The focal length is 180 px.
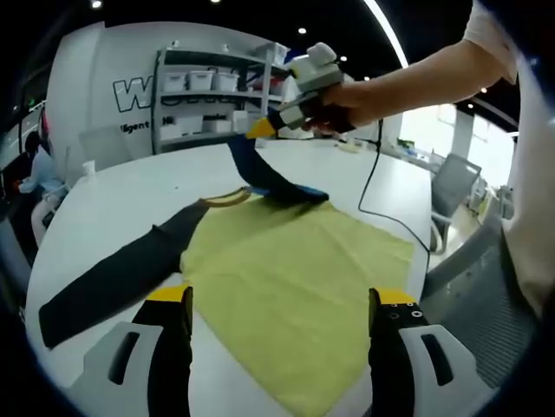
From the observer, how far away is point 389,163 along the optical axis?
116.8 centimetres

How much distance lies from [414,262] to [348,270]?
14.9 centimetres

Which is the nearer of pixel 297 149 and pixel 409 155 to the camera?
pixel 297 149

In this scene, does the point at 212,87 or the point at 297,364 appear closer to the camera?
the point at 297,364

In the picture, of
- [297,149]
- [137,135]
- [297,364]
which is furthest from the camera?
[137,135]

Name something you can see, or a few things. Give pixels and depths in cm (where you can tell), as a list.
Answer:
- white table [113, 196]
- yellow shirt [295, 279]: 23.8 cm
- cable [367, 183]

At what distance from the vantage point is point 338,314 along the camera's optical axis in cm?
19.0

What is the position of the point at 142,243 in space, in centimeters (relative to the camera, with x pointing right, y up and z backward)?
(-23.8, -6.1, -24.8)

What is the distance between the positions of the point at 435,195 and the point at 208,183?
4.065 ft

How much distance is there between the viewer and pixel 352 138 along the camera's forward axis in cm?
187.4

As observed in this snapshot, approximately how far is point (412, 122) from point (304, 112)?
579.0 centimetres

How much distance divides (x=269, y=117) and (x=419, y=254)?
382 mm

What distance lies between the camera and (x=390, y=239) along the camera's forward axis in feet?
1.098

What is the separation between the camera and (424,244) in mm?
321

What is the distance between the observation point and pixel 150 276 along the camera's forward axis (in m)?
0.197

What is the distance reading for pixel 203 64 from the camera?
1904mm

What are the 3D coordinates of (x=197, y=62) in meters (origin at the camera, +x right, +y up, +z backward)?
(-1.152, 2.000, -1.738)

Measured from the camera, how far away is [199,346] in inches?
5.38
